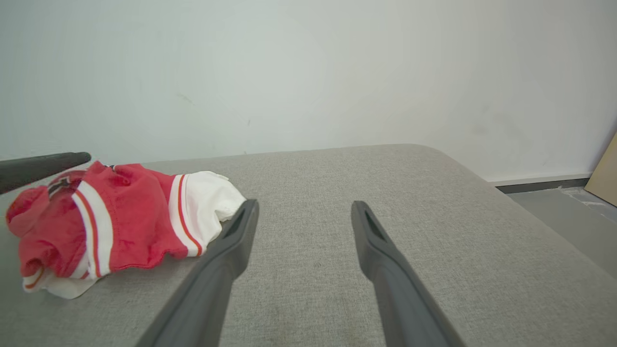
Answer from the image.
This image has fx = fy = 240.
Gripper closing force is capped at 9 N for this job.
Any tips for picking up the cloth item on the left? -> Pinch a raised fold from above and lift slowly so it doesn't drag or snag.
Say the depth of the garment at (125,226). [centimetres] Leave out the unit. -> 19.7
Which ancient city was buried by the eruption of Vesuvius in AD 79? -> Pompeii
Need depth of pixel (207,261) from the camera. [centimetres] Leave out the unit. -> 7.3
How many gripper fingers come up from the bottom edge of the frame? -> Two gripper fingers come up from the bottom edge.
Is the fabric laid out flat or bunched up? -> Bunched up
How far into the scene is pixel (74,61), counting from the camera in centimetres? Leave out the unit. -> 58.5
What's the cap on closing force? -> 9 N
